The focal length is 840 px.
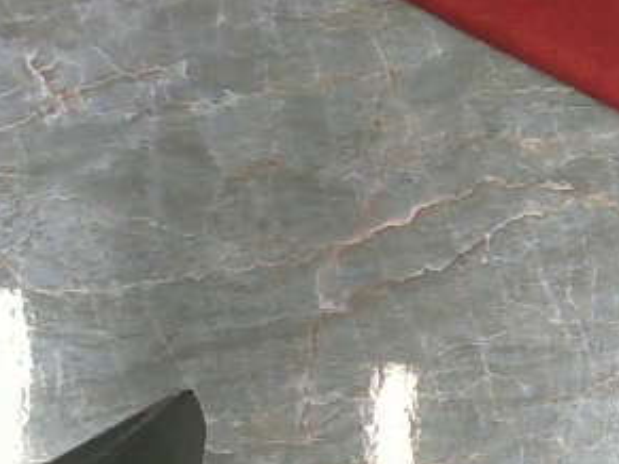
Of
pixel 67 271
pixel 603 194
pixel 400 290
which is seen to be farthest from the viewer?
pixel 603 194

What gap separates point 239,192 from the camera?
12.00 inches

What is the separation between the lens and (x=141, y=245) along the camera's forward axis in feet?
0.974

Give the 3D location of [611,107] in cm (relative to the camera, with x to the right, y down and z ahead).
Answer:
(12.5, -5.2, 33.7)

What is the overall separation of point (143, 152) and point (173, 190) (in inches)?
0.63

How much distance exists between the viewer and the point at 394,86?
0.319 meters

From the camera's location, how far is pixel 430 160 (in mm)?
321

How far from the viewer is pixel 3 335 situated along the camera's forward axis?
286mm

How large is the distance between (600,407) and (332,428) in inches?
4.51

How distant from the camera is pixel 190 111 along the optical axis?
0.303m

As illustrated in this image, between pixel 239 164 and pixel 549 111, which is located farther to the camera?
pixel 549 111

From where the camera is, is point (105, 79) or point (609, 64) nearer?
point (105, 79)

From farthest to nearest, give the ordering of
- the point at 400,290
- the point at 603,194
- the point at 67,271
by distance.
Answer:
the point at 603,194 → the point at 400,290 → the point at 67,271

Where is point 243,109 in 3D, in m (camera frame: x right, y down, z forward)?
(-0.022, -0.043, 0.307)

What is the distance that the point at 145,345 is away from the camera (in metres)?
0.295

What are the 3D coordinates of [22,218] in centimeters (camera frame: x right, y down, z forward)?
(-9.2, -0.4, 28.9)

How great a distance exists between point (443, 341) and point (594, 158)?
10.0cm

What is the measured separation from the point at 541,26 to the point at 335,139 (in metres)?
0.094

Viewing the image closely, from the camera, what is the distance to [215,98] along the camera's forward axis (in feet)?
1.001

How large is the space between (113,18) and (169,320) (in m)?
0.104

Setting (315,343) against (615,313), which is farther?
(615,313)

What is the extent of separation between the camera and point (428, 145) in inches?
12.64

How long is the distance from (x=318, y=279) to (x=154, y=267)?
5.7cm
